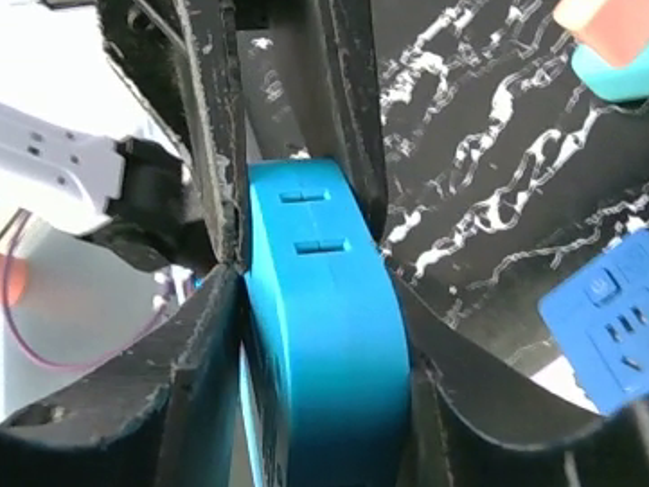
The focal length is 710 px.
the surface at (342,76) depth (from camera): 4.7 inches
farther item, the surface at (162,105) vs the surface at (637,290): The surface at (637,290)
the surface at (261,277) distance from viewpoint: 4.4 inches
